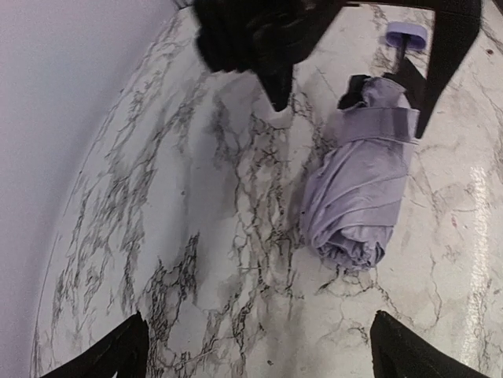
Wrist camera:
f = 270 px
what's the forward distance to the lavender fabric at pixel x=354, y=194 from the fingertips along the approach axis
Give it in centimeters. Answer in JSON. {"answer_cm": 7.6}
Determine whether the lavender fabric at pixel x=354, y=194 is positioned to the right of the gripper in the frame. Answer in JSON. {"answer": true}
